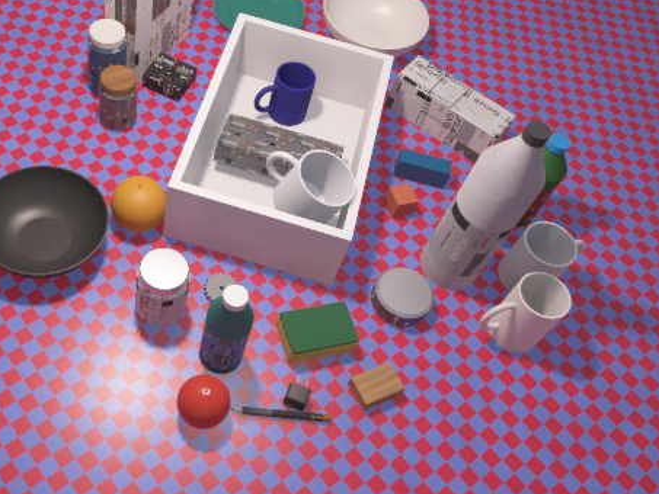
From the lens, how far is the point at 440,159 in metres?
1.311

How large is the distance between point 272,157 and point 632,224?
636mm

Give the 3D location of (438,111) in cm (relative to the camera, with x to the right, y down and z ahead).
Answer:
(17.8, -22.5, 134.9)

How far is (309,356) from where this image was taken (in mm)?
1089

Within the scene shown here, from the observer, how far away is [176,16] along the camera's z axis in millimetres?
1319

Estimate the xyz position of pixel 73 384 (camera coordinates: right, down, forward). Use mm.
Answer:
(-333, 180, 1002)

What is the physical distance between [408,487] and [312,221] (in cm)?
36.7

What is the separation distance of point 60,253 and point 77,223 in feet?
0.185

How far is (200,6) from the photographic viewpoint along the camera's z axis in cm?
145.0

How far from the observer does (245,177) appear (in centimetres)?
124.9

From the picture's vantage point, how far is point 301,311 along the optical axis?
3.611 ft

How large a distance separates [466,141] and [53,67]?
704 millimetres

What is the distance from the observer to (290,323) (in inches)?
42.76

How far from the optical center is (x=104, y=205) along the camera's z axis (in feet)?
3.613

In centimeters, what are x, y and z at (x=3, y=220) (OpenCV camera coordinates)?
(-46.9, -3.9, 109.4)

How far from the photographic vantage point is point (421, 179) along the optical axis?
1.318 meters
